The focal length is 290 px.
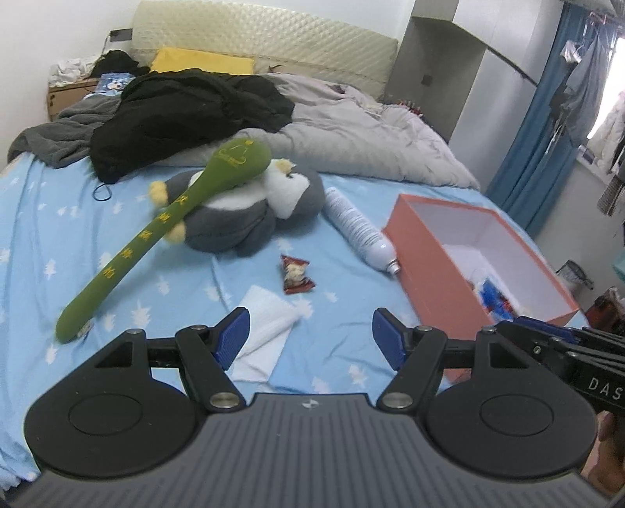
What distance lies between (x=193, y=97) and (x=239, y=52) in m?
1.331

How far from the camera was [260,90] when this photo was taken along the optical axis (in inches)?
36.08

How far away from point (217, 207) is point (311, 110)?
2.368ft

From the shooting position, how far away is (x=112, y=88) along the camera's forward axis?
1111 millimetres

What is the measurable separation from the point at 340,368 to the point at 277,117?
65.5 centimetres

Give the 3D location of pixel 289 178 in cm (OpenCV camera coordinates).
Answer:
(-4.0, -12.0, 51.7)

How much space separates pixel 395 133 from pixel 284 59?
1.084 meters

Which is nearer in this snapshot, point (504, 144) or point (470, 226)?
point (470, 226)

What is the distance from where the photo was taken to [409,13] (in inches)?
61.42

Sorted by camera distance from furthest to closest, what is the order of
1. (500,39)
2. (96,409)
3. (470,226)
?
(500,39) → (470,226) → (96,409)

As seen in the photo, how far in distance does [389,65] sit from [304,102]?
1.204 m

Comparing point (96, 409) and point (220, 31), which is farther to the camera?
point (220, 31)

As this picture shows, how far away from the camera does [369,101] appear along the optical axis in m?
1.406

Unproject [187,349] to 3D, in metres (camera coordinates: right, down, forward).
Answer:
(-0.039, 0.033, 0.082)

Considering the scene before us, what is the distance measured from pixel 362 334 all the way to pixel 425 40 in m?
2.256

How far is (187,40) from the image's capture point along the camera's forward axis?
139.9 centimetres

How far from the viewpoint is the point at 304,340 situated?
15.00 inches

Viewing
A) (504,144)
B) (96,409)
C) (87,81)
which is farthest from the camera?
(504,144)

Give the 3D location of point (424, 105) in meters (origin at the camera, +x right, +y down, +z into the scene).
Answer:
(0.916, -1.135, 2.062)

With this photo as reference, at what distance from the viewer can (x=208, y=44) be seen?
145.7 cm

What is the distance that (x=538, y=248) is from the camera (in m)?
1.962

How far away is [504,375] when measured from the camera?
6.1 centimetres
